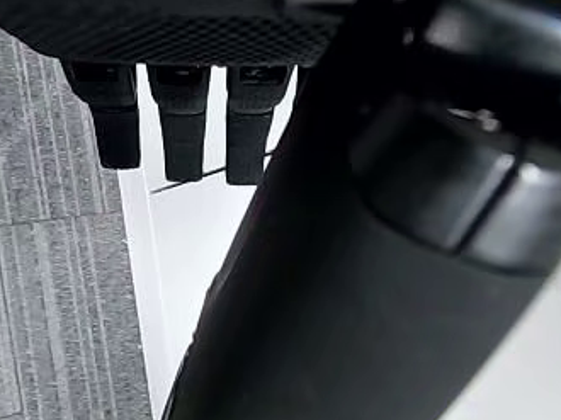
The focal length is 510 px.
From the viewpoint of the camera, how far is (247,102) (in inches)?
5.01

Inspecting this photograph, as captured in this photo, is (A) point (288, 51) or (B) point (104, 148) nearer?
(A) point (288, 51)

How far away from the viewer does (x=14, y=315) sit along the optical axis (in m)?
0.539

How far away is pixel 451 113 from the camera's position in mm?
40

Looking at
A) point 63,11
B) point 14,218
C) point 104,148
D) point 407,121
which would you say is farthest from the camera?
point 14,218

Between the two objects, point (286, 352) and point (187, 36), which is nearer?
point (286, 352)

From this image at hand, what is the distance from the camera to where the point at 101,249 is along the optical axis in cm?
60.1

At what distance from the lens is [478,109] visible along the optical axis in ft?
0.140

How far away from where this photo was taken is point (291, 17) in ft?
0.210

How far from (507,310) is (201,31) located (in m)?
0.055

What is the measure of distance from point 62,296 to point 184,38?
0.565 m

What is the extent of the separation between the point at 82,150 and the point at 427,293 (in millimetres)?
615

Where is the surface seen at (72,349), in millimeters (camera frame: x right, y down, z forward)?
(-246, 166, 572)

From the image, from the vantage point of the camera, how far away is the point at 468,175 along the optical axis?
4.1 centimetres

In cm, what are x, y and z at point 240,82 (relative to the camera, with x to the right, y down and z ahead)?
(-0.9, -3.0, 11.8)

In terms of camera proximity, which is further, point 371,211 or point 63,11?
point 63,11

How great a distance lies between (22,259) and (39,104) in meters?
0.186

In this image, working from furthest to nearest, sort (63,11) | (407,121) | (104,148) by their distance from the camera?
(104,148) > (63,11) > (407,121)

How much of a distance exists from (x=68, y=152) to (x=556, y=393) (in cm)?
54.4

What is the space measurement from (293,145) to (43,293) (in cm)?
59.3

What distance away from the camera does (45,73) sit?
58.0 centimetres

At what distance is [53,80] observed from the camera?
58.5cm

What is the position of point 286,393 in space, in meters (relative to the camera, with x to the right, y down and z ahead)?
(0.001, 0.018, 0.050)
